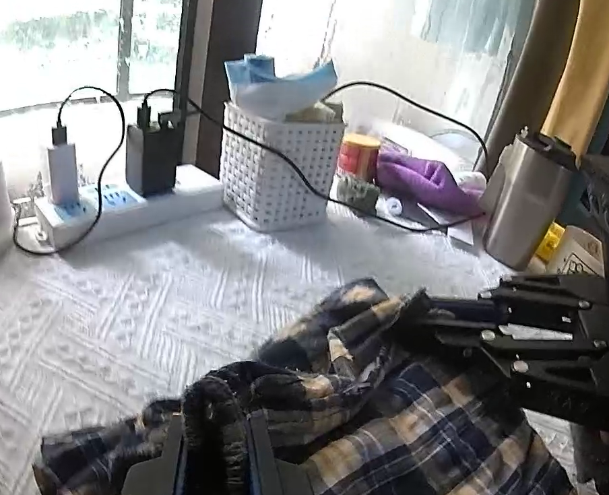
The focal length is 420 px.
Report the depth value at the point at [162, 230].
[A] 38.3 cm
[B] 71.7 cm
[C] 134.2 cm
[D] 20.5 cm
A

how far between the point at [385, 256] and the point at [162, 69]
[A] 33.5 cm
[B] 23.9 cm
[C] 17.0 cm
A

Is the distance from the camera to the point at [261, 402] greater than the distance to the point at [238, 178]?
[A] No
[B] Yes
A

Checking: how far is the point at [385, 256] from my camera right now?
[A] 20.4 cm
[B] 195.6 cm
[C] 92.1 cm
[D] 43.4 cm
D

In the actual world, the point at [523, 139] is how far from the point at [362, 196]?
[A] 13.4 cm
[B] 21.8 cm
B

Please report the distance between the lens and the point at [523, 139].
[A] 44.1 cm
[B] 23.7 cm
A

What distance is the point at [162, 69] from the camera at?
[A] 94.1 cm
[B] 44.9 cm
B

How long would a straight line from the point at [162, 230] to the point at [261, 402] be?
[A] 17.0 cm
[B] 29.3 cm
B

